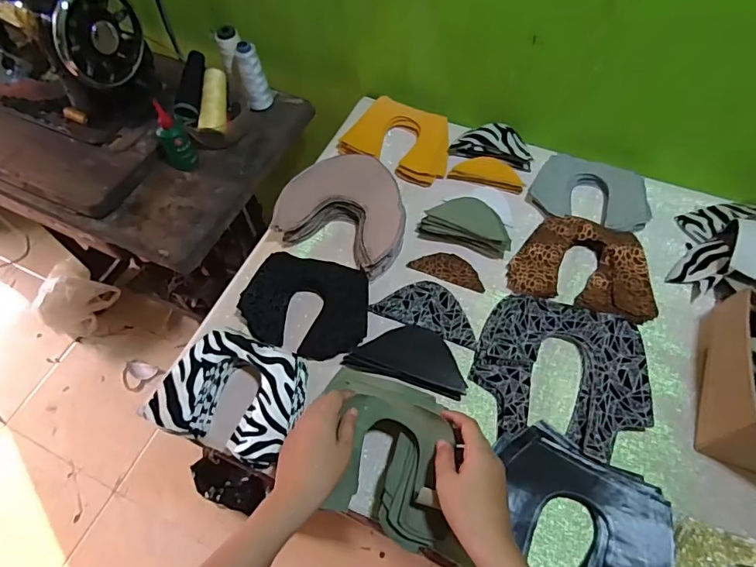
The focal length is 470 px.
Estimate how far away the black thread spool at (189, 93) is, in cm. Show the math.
Endpoints: (196, 50), (185, 124)
Real size ~ 12.1 cm
Size in pixels = sqrt((196 - 185)**2 + (124 - 50)**2) = 75 px
Depth = focal length * real size / size in pixels = 470 * 12.1 / 75 = 75.8 cm
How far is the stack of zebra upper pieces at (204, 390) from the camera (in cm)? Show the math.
Endpoints: (171, 369), (296, 420)
Real size ~ 16.0 cm
Size in pixels = sqrt((296 - 171)**2 + (420 - 369)**2) = 135 px
Depth = focal length * real size / size in pixels = 470 * 16.0 / 135 = 55.7 cm
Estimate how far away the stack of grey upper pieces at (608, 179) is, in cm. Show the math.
Endpoints: (530, 186), (651, 216)
Real size ~ 18.4 cm
Size in pixels = sqrt((651 - 530)**2 + (216 - 186)**2) = 125 px
Depth = focal length * real size / size in pixels = 470 * 18.4 / 125 = 69.2 cm
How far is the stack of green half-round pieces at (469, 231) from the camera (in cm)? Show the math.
Endpoints: (421, 219), (510, 246)
Real size ~ 13.2 cm
Size in pixels = sqrt((510 - 421)**2 + (246 - 219)**2) = 93 px
Depth = focal length * real size / size in pixels = 470 * 13.2 / 93 = 66.7 cm
